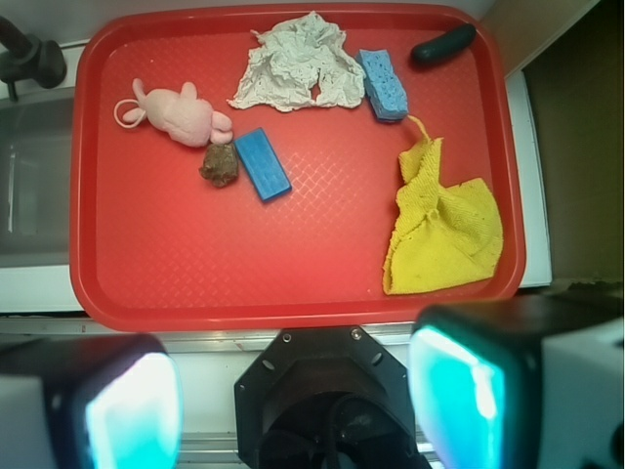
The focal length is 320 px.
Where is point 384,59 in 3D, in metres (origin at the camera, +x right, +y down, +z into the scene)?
(0.085, -0.176, 0.306)

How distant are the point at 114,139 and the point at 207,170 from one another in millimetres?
103

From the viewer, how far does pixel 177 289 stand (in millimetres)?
294

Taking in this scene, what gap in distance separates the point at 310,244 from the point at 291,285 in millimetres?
41

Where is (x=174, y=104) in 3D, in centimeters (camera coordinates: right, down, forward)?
(-10.7, -11.7, 27.5)

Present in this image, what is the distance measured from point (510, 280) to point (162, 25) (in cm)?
41.3

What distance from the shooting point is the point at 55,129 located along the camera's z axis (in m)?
0.322

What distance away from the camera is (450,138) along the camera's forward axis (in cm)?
31.9

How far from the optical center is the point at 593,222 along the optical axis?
27.3cm

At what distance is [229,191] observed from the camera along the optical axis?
29.7cm

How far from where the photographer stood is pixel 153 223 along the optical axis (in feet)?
0.967

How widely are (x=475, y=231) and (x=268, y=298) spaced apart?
201 mm

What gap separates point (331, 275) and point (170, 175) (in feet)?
0.577

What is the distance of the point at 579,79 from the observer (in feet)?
0.877

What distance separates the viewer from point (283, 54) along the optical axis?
297mm

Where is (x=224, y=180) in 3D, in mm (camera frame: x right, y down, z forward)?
(-65, -53, 289)

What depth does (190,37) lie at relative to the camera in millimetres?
306

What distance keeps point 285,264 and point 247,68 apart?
18.7 cm
